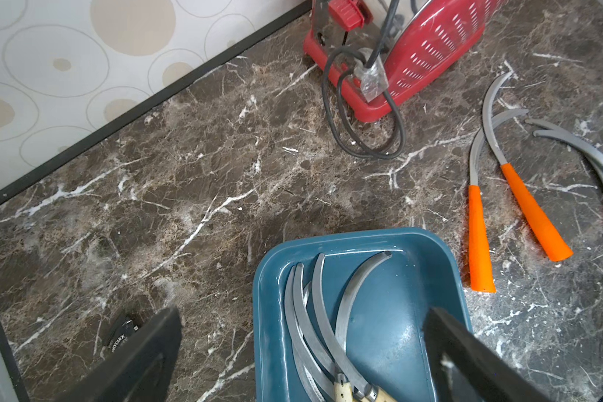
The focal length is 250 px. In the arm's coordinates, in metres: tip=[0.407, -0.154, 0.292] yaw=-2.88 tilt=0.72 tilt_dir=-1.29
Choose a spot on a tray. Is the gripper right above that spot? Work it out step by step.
Tray: at (415, 281)
Going straight down, the gripper lands at: (305, 268)
Error right in the picture ≈ 0.157 m
Error up in the picture ≈ -0.016 m
Picture right, in the arm's axes = (cos(yaw), sin(yaw)) = (cos(-2.88), sin(-2.88)) = (-0.966, -0.259)
Picture up, in the arm's axes = (-sin(yaw), cos(yaw)) = (0.259, -0.966)
Move = error right × picture right + error up × picture up = 0.157 × (-0.966, -0.259) + (-0.016) × (0.259, -0.966) = (-0.156, -0.025) m
Target = tip + move = (0.407, -0.154) + (-0.156, -0.025) = (0.251, -0.179) m
Length of the move = √((-0.156)² + (-0.025)²) = 0.158 m
Lined up (within 0.02 m)? 0.158 ≥ 0.02, so no
